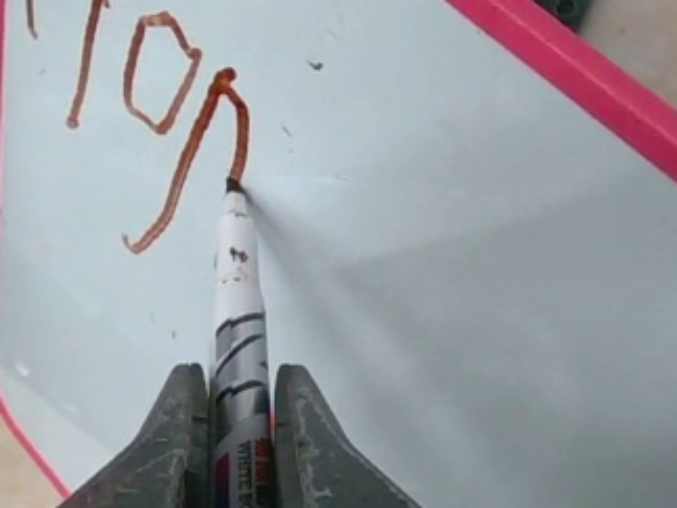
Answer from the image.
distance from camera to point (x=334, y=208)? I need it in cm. It's roughly 17.0 centimetres from the lens.
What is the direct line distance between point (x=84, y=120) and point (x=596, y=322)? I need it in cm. About 13.2 centimetres.
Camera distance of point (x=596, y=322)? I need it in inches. It's roughly 5.6 inches from the lens.
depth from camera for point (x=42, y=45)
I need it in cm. About 21.5 centimetres.
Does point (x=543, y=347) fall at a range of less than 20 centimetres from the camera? Yes.
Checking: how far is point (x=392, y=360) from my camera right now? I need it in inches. Maybe 7.1 inches.
